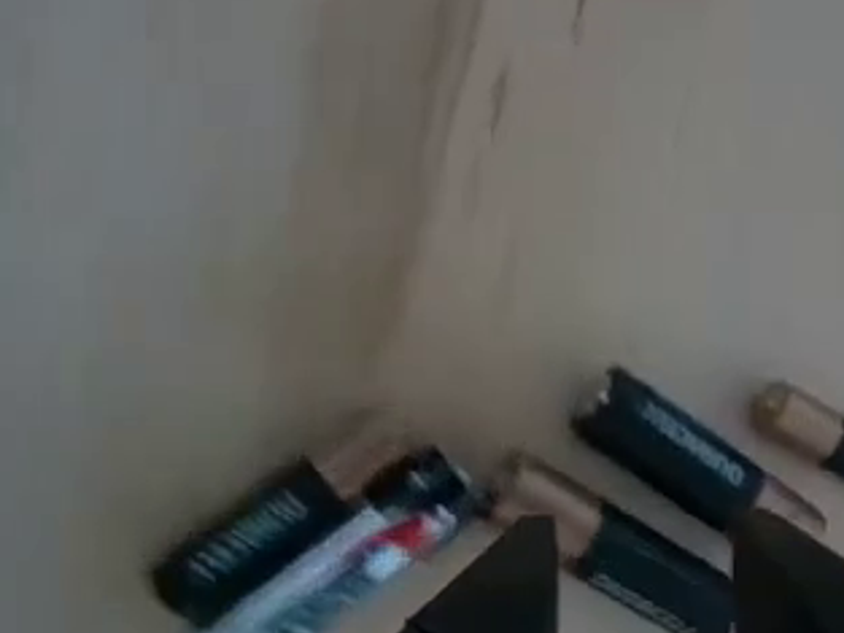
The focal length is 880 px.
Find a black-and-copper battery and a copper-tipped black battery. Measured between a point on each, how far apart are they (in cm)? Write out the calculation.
Black-and-copper battery: pixel (656, 580), depth ≈ 14.9 cm
Copper-tipped black battery: pixel (794, 418), depth ≈ 15.7 cm
Gap in the image plane ≈ 3.7 cm
Depth gap = 15.7 - 14.9 = 0.8 cm
Distance = √(gap in the image plane² + depth gap²) = √(3.7² + 0.8²) = 3.8 cm
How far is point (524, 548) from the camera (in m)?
0.094
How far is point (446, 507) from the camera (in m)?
0.139
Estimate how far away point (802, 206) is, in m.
0.160
